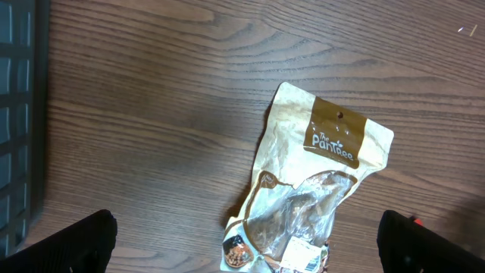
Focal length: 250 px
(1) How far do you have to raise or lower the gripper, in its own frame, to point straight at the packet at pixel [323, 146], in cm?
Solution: 5.5 centimeters down.
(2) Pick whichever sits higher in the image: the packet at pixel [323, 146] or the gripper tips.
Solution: The packet at pixel [323, 146].
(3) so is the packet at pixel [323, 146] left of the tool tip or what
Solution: No.
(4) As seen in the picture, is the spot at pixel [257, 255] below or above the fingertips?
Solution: Below.
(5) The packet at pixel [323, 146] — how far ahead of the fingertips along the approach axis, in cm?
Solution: 16.5 centimeters.
